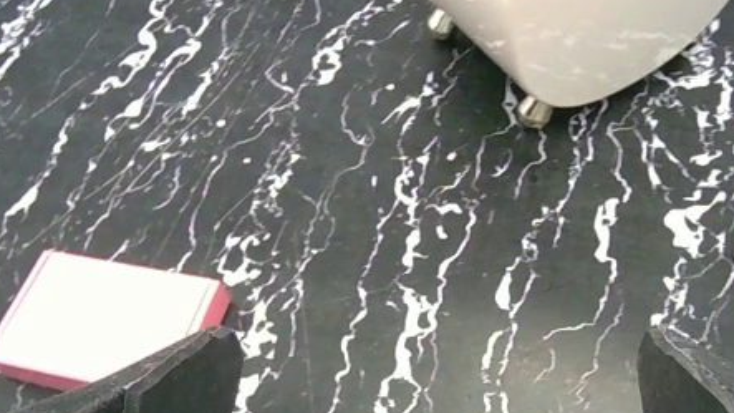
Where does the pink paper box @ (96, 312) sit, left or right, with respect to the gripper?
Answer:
left
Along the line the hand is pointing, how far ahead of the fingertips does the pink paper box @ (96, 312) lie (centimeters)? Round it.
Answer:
18
